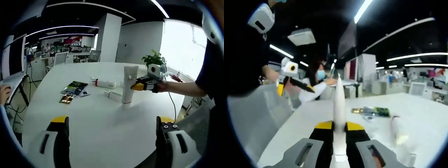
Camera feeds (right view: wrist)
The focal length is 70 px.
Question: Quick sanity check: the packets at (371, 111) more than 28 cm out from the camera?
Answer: yes

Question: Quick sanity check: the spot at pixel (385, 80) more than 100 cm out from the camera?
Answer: yes

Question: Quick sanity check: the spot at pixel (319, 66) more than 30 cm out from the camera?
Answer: yes

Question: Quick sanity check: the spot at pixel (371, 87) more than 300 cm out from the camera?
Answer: yes

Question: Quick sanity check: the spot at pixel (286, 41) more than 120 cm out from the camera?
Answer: yes

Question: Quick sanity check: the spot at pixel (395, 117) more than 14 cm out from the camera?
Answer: yes

